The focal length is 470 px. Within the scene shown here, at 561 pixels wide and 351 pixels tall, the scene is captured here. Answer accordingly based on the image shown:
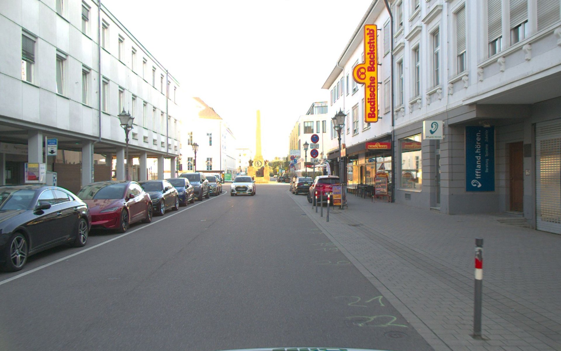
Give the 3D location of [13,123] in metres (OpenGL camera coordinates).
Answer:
(-11.10, 1.90, -19.27)

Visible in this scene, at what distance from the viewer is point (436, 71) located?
20.2 meters

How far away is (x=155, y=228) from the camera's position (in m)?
14.6

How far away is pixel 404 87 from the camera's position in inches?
953

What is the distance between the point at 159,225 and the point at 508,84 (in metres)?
11.4

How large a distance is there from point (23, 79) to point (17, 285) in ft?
50.7

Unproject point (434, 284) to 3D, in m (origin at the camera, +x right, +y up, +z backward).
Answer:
(2.20, -1.56, -6.94)

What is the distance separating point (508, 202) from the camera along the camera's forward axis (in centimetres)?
1778

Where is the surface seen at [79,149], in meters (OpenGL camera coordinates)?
(-15.00, 1.62, -34.39)

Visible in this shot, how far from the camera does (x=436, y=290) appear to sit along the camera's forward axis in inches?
254

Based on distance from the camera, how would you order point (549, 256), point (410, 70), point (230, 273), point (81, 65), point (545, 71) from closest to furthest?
point (230, 273), point (549, 256), point (545, 71), point (410, 70), point (81, 65)

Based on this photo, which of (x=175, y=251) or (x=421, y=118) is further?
(x=421, y=118)

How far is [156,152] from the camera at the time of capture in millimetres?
43532

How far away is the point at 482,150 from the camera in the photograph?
18241 mm

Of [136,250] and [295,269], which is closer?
[295,269]

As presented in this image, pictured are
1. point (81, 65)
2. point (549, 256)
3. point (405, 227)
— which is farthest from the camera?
point (81, 65)

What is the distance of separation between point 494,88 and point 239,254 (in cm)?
980

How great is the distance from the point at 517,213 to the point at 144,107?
31617 mm

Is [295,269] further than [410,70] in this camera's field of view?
No

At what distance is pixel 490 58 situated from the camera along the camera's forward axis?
1454cm

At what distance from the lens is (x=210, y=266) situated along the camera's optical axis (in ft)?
26.4

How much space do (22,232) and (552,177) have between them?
14.7m

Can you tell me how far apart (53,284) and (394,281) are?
498 cm
